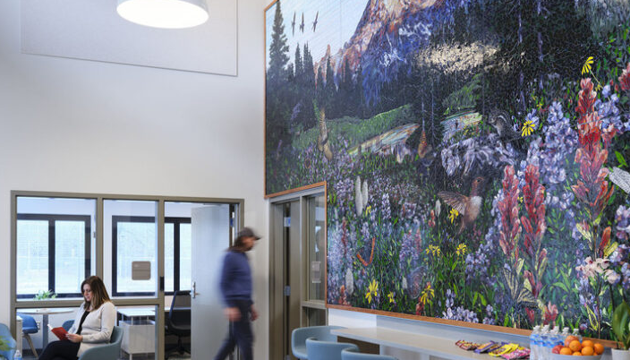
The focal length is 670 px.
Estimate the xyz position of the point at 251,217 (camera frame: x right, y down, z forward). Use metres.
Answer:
(-0.82, 0.47, 8.59)

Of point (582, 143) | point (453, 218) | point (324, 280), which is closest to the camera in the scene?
point (582, 143)

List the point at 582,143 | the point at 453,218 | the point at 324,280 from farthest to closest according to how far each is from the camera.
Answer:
the point at 324,280
the point at 453,218
the point at 582,143

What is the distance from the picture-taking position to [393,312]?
224 inches

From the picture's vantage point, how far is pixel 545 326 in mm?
3933

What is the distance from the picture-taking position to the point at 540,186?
419 centimetres

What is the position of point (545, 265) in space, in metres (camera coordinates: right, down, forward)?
(1.41, 0.52, 4.12)

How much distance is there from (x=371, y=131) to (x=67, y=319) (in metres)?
4.17

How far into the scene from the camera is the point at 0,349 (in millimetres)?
6473

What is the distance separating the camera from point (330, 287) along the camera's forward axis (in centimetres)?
682

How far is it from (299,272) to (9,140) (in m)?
3.60

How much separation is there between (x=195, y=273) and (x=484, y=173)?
16.1ft

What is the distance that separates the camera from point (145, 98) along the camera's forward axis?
8.11 meters

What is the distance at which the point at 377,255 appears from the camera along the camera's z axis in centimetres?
602

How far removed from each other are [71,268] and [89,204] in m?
0.75

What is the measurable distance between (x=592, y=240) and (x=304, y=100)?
4348 mm

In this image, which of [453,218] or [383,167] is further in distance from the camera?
[383,167]

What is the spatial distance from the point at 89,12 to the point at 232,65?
182cm

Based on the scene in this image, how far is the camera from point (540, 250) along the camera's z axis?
4.17 metres

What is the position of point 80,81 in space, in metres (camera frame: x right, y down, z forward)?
(-2.72, -1.15, 7.81)

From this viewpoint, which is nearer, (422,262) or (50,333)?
(422,262)

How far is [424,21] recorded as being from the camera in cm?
545
